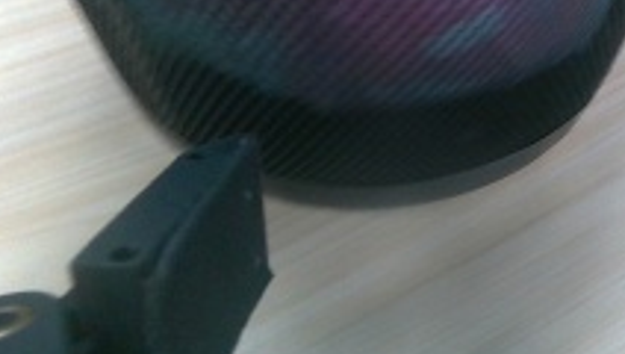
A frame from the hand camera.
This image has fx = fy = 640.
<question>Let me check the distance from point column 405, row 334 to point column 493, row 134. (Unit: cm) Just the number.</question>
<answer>6.1</answer>
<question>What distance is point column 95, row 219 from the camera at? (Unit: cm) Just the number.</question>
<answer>20.3</answer>
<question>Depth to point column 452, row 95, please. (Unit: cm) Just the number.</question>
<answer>15.6</answer>
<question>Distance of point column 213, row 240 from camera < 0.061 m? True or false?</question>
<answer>false</answer>
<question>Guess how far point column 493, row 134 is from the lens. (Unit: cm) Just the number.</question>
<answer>17.5</answer>
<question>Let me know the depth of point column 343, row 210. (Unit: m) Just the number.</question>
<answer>0.200</answer>
